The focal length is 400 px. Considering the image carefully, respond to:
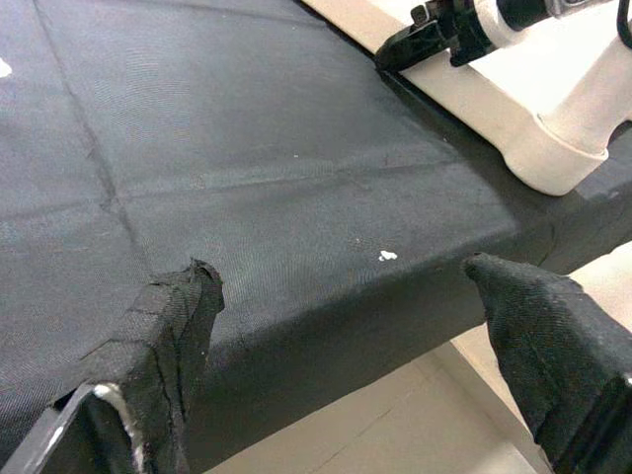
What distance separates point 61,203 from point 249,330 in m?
0.082

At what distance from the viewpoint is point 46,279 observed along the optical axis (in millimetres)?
126

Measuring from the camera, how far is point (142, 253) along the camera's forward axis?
0.143 m

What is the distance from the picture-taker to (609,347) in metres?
0.064

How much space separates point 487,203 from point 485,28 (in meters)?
0.121

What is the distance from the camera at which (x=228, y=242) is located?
0.523 feet

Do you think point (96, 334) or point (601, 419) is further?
point (96, 334)

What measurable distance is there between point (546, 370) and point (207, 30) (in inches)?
11.80

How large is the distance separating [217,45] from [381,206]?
166 millimetres

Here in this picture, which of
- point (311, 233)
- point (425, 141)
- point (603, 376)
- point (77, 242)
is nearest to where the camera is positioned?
point (603, 376)

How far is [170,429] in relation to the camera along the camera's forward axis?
0.237 feet

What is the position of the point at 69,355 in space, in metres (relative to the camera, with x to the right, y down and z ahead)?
(-0.072, 0.034, 0.115)

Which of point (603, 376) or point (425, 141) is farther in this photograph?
point (425, 141)

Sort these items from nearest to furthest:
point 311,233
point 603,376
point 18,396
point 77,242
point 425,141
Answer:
point 603,376, point 18,396, point 77,242, point 311,233, point 425,141

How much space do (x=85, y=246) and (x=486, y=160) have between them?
269mm

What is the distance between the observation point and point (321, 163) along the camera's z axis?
0.724 feet

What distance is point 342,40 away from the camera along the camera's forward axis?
368 millimetres

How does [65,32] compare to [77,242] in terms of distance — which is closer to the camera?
[77,242]

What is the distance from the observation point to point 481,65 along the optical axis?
31.1 centimetres

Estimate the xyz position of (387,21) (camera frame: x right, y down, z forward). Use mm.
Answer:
(58, -187, 345)

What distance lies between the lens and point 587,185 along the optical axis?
31.1 centimetres

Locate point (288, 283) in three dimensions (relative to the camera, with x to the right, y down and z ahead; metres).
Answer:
(-0.012, 0.018, 0.157)

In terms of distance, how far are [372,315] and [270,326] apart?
53mm
